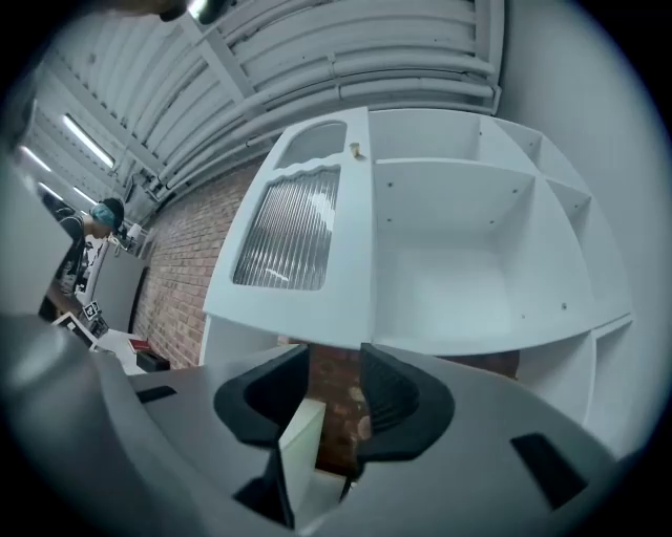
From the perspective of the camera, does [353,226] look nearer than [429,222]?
Yes

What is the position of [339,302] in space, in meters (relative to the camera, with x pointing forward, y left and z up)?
(0.179, -0.006, -0.042)

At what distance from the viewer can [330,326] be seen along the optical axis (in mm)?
170

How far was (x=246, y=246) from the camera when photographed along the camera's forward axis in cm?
27.6

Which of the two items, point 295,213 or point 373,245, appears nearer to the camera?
point 373,245

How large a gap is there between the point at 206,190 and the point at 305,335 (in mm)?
1894

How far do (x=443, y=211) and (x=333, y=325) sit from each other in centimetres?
39.7

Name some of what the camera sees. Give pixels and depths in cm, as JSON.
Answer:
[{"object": "door", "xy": [290, 227], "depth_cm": 26.2}, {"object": "small knob", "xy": [357, 153], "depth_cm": 26.9}]

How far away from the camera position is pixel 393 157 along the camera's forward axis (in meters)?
0.518

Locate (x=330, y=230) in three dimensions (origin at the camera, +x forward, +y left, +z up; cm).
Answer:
(23.2, 0.6, 5.3)

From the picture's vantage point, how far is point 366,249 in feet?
0.640

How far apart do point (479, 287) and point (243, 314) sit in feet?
1.804

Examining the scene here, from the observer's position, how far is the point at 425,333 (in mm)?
362

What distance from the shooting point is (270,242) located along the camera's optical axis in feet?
0.862

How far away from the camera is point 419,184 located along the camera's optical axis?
0.297 metres

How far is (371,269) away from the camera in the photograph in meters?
0.184

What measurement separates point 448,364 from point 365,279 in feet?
0.407

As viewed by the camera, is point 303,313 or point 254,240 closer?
point 303,313
